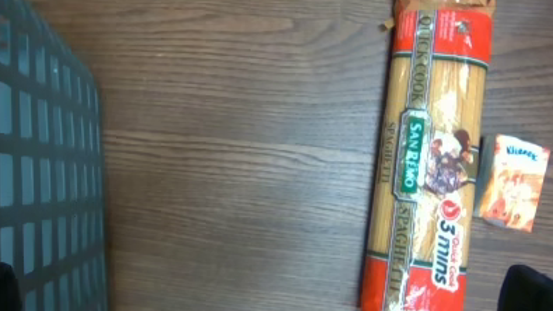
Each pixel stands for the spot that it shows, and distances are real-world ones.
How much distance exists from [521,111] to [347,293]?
23.4cm

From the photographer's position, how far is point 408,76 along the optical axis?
16.19 inches

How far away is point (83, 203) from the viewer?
0.351 meters

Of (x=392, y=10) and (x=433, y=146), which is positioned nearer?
(x=433, y=146)

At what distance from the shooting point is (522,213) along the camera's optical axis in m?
0.398

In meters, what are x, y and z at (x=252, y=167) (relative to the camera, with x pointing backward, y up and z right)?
(-0.431, -0.011, -0.023)

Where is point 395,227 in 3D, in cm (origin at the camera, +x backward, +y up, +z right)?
(-39.7, -6.1, 10.1)

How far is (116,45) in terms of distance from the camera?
0.439 meters

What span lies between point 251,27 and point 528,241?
325 millimetres

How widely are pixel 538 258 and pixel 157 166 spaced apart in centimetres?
35.9

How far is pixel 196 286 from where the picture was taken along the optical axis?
425 mm

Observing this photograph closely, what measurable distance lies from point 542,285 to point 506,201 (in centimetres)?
34.7

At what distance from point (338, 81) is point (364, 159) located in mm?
77

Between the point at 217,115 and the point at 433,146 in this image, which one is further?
the point at 217,115

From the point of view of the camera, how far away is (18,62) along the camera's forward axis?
0.809ft

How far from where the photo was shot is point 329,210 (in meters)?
0.428

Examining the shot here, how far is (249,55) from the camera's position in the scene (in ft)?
1.437

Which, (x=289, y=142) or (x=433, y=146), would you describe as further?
(x=289, y=142)

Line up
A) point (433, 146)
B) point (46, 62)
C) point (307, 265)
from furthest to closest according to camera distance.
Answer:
1. point (307, 265)
2. point (433, 146)
3. point (46, 62)

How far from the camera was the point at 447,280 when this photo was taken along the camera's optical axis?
386mm

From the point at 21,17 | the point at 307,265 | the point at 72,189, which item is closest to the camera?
the point at 21,17

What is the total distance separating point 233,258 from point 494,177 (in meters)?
0.241

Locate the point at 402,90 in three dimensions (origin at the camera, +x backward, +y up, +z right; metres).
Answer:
(-0.413, 0.059, 0.113)
